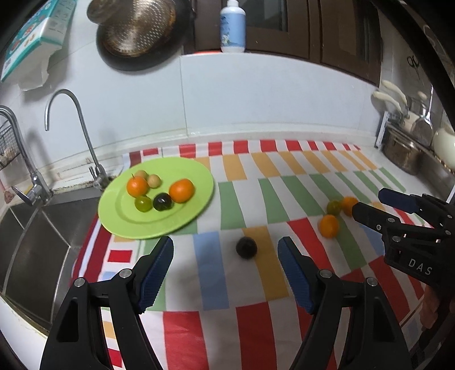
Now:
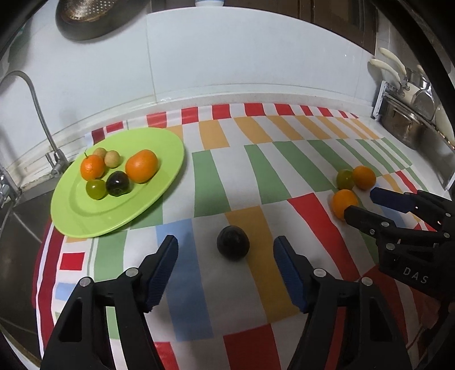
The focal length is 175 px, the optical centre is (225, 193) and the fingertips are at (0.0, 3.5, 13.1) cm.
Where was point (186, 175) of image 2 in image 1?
[214, 200]
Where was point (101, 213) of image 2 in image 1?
[147, 223]
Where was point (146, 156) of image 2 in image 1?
[186, 184]
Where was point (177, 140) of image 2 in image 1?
[207, 172]
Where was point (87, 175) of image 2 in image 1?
[133, 192]
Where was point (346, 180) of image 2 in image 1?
[333, 208]
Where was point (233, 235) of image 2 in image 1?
[247, 242]
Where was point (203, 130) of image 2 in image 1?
[226, 164]
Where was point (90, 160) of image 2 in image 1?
[136, 180]
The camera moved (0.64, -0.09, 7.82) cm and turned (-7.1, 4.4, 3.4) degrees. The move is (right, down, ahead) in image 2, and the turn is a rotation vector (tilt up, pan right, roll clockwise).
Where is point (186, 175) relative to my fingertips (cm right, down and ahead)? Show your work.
Match in image 1: (214, 200)
Lens distortion: small
Without the rotation = (214, 200) rotated by (7.1, -4.4, -3.4) degrees = (200, 179)
Shift in x = 200 − 186 = 14 px
Pixels from centre = 200 − 225 = -25 px
Depth = (focal length × move right − pixels from centre × move ahead) / shift = (175 × 0.64 − (-25) × 7.82) / 14 = (112 − (-195.5)) / 14 = 307.5 / 14 = 22.0 cm
Right of the camera = (x − centre x) × depth / focal length = (186 − 225) × 22.0 / 175 = -4.9 cm
Down from the camera = (y − centre y) × depth / focal length = (175 − 193) × 22.0 / 175 = -2.3 cm
Offset = (right, down, depth) − fingertips = (-4.9, -2.3, 22.0) − (0.0, 3.5, 13.1) = (-4.9, -5.8, 8.9) cm
Would the fingertips close on that exact spot? no
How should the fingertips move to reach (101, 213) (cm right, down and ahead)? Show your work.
Match in image 1: (147, 223)
Lens distortion: too large to triangulate
Estimated depth ≈ 16.2 cm
Right of the camera ≈ -14.2 cm
Down from the camera ≈ 2.3 cm
Offset = (right, down, depth) − fingertips = (-14.2, 2.3, 16.2) − (0.0, 3.5, 13.1) = (-14.2, -1.2, 3.1) cm
Would the fingertips close on that exact spot? no
